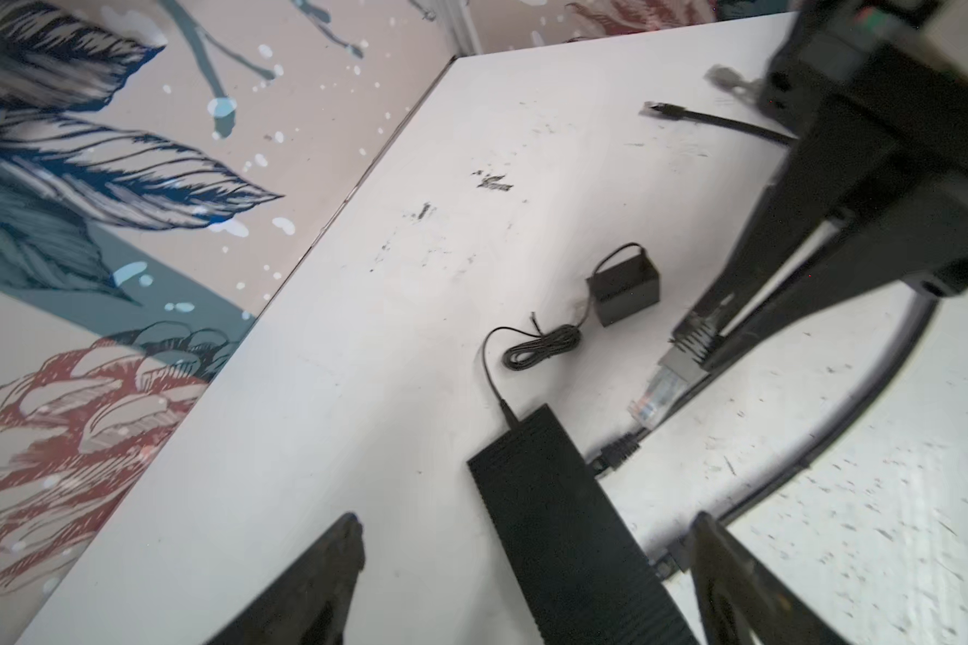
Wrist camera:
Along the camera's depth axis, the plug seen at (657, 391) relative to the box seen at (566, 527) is closer.
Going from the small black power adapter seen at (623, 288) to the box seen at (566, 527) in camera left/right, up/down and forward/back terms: 48 mm to the left, 130 mm down and 57 mm back.
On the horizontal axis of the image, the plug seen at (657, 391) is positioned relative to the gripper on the right.
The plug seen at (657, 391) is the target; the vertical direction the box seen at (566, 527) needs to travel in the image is up.
